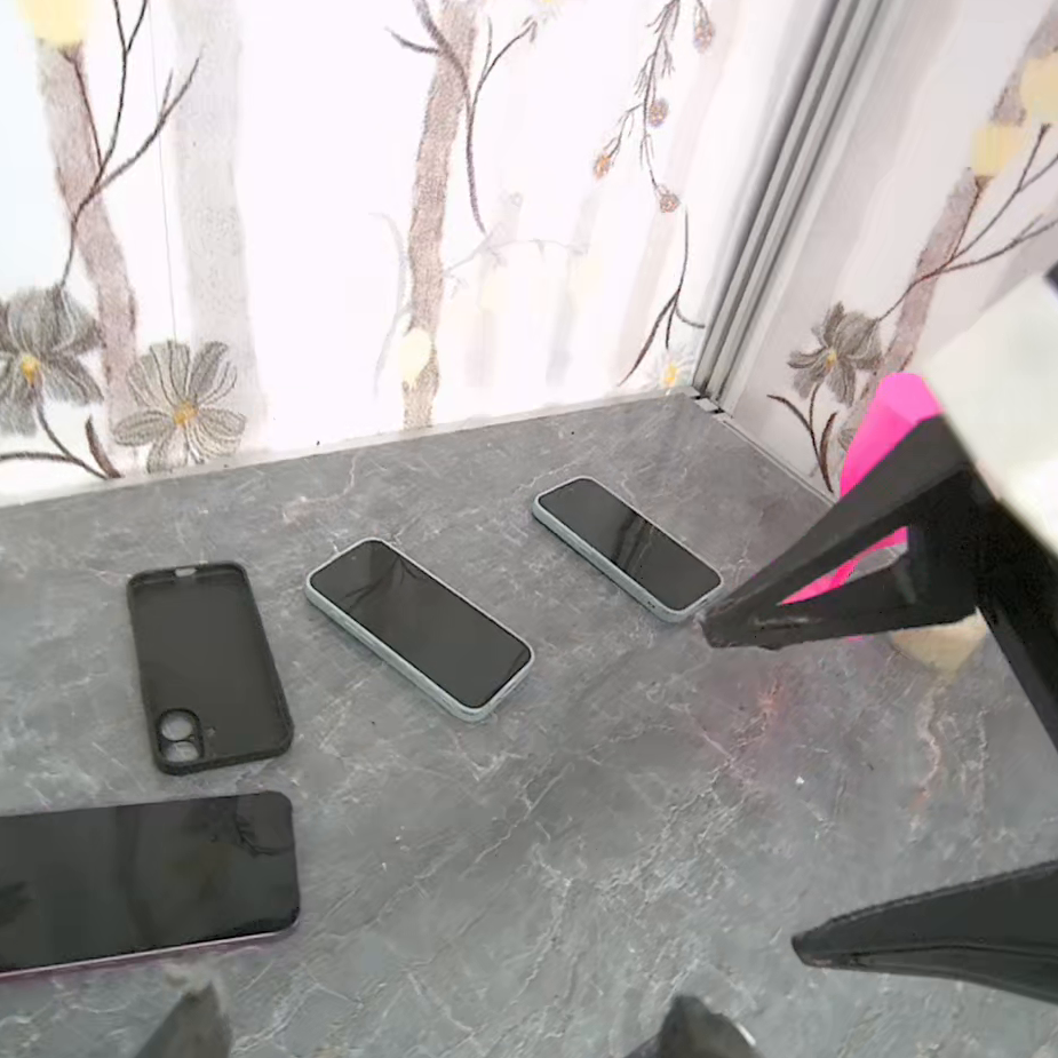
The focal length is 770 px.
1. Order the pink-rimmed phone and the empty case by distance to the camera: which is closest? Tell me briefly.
The pink-rimmed phone is nearer.
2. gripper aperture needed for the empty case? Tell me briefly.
Somewhere near 7.7 cm.
